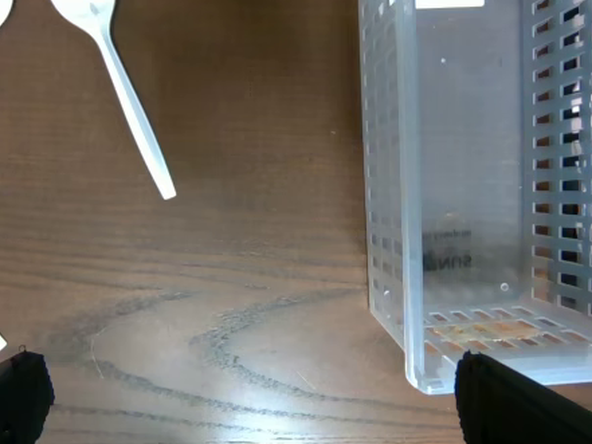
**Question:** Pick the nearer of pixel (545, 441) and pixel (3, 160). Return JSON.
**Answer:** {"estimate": "pixel (545, 441)"}

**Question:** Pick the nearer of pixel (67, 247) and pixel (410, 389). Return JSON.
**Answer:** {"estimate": "pixel (67, 247)"}

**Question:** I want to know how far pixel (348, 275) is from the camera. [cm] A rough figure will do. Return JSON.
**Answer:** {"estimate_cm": 29}

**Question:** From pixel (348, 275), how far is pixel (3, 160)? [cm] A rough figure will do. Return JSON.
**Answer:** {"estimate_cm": 22}

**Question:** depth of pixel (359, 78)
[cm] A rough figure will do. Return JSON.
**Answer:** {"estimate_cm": 28}

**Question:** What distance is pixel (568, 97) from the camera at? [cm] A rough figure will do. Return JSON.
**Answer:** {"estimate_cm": 27}

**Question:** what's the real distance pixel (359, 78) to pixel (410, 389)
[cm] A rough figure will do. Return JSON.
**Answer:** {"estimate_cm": 21}

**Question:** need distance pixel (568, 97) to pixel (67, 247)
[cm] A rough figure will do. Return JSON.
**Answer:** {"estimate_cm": 31}

